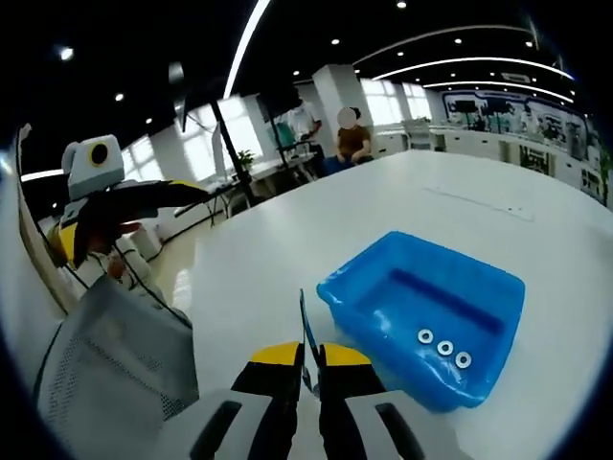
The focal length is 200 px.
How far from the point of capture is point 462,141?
1.62m

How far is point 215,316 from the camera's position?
10.01 inches

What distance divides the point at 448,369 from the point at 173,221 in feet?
14.82

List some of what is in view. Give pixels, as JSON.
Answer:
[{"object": "tweezers", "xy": [305, 327]}]

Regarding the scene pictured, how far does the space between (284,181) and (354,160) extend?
105.7 centimetres

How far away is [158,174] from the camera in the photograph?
3.06 metres

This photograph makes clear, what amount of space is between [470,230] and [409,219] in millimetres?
118

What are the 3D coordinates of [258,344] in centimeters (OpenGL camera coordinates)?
(-5.7, -11.1, -20.0)

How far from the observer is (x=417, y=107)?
14.422ft

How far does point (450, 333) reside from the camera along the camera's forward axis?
0.458 feet

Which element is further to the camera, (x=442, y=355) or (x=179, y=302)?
(x=179, y=302)

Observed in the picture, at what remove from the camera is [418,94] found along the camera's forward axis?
166.78 inches

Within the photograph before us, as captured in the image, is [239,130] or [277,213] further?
[239,130]

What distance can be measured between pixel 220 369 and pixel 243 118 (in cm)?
447.8

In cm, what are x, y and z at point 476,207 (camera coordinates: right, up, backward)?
(34.0, 7.6, -30.2)

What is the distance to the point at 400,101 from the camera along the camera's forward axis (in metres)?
4.17

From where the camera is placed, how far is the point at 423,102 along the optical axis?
4394 millimetres

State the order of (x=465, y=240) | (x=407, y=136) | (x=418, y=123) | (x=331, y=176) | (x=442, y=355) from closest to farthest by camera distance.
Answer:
1. (x=442, y=355)
2. (x=465, y=240)
3. (x=331, y=176)
4. (x=418, y=123)
5. (x=407, y=136)
